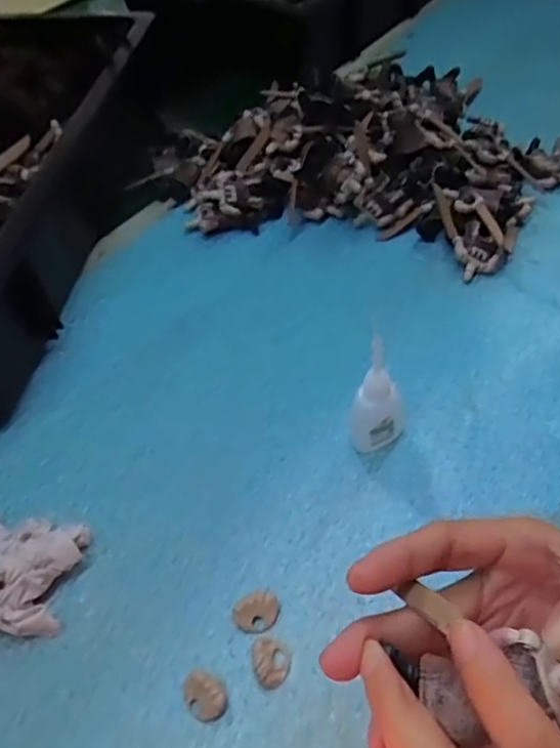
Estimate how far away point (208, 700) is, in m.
0.30
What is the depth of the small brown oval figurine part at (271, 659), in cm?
31.9
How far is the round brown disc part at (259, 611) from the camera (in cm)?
33.4
